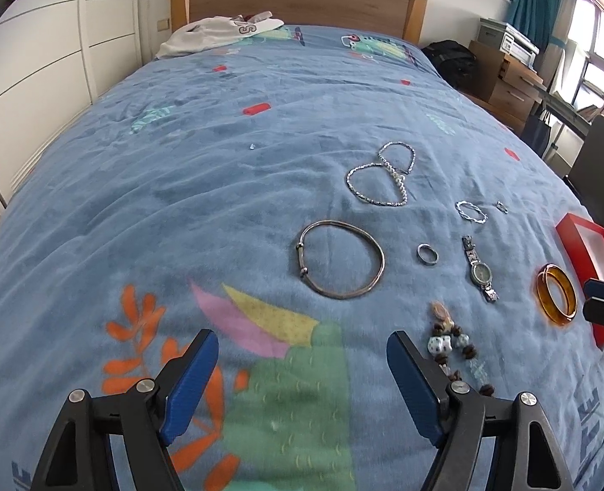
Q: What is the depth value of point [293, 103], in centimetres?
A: Roughly 38.1 centimetres
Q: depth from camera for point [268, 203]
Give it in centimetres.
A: Roughly 22.1 centimetres
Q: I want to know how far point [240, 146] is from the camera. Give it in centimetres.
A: Roughly 27.8 centimetres
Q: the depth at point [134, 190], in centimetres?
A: Roughly 22.4 centimetres
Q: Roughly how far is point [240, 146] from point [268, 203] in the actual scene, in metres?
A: Roughly 0.105 metres
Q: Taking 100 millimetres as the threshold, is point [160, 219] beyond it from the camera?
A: Yes
